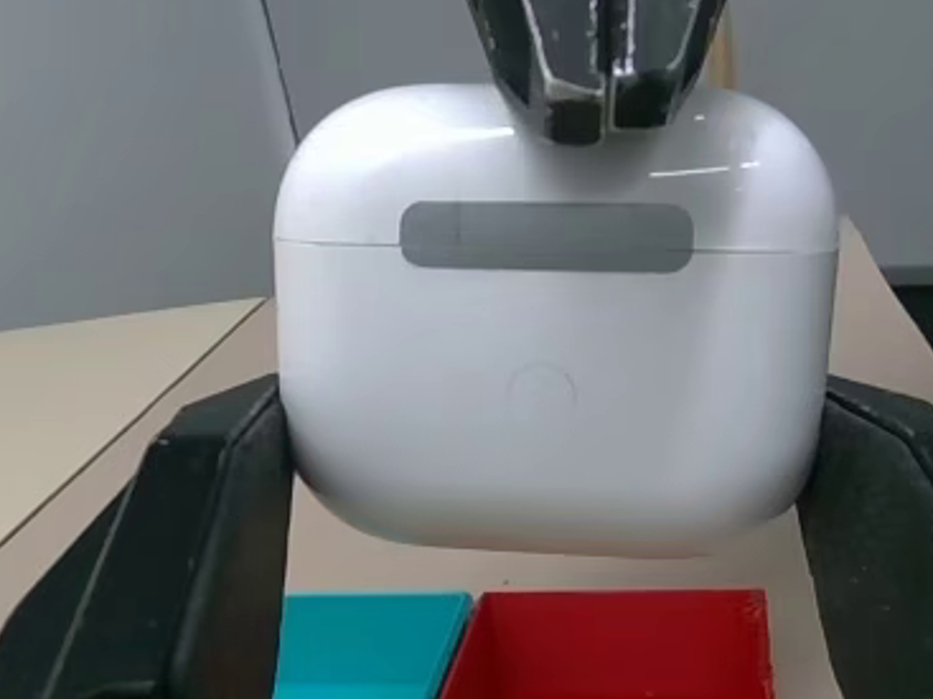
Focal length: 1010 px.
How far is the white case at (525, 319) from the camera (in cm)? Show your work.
Real span ≈ 4.8 cm
Endpoints: (278, 314), (830, 326)
Apparent span = sqrt((830 - 278)^2 + (326 - 314)^2) = 552 px
Depth = focal length * real span / apparent span = 1010 * 4.8 / 552 = 8.8 cm
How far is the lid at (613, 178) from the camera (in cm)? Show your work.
Real span ≈ 4.6 cm
Endpoints: (289, 171), (830, 183)
Apparent span = sqrt((830 - 289)^2 + (183 - 171)^2) = 541 px
Depth = focal length * real span / apparent span = 1010 * 4.6 / 541 = 8.6 cm
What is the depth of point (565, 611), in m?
0.242
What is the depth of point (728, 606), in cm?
22.9
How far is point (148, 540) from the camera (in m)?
0.069
